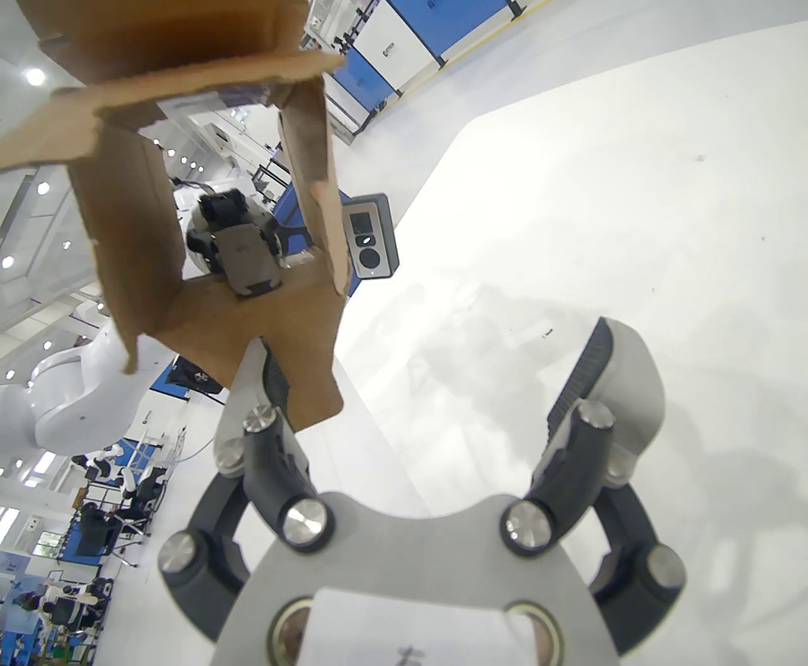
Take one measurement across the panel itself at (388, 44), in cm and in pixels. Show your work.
Actual size ≈ 86.0 cm
Edge pixels: (368, 21), (415, 75)
Size in the image = √((415 − 368)² + (75 − 21)²) = 72 px
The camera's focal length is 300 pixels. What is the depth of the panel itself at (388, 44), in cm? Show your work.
Distance from the camera = focal length × actual size ÷ size in the image = 300 × 86.0 ÷ 72 = 358.3 cm
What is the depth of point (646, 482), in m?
0.188
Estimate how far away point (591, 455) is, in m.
0.064
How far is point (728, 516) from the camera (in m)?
0.154
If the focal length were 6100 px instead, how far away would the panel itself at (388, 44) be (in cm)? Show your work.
Distance from the camera = focal length × actual size ÷ size in the image = 6100 × 86.0 ÷ 72 = 7286.1 cm
